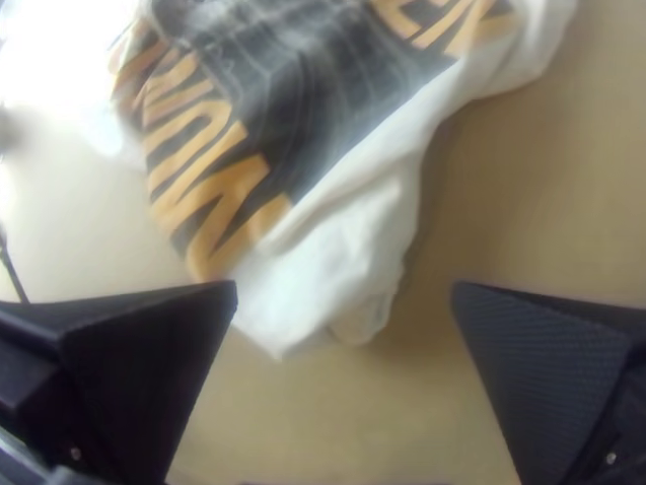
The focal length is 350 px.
**Question:** When you look at this photo, can you tell me which of the two, the point at (442, 275) or the point at (173, 4), is positioned farther away from the camera that took it?
**Answer:** the point at (173, 4)

**Question:** Guess how far the point at (432, 328) is from the lens.
**Answer:** ~22.7 centimeters

**Question:** how far between the point at (448, 130) and the point at (442, 275)
**Answer:** ~10.5 centimeters

**Question:** How far is the point at (448, 130) from where the picture was taken?
**Answer:** ~23.2 centimeters

**Question:** How far off is the point at (284, 365) from whoever took this picture?
**Answer:** ~24.4 centimeters

**Question:** What's the depth to the point at (454, 338)?
**Answer:** ~22.4 centimeters

**Question:** Straight-line distance, the point at (454, 338) to the point at (284, 365)?
**Answer:** ~12.2 centimeters

**Question:** How far away does the point at (563, 205) sit from the point where this was shot?
**Answer:** ~21.3 centimeters

